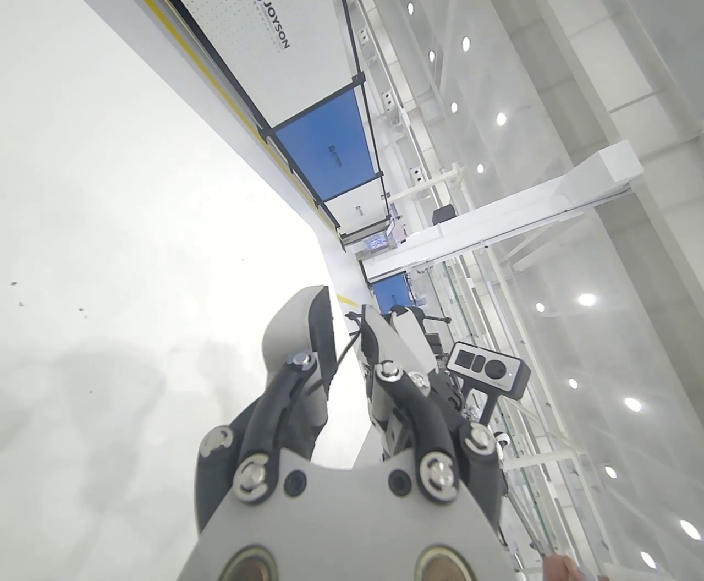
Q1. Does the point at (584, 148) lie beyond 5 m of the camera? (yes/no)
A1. No.

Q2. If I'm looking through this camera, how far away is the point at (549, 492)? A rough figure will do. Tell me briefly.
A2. Estimated at 3.9 m.

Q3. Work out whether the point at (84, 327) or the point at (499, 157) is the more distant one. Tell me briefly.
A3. the point at (499, 157)

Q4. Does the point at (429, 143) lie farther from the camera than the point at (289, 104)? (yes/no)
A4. Yes.

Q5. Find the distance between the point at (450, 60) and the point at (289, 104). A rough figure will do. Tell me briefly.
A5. Around 3.1 m.

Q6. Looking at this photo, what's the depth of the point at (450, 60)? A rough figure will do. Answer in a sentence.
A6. Its depth is about 3.2 m.

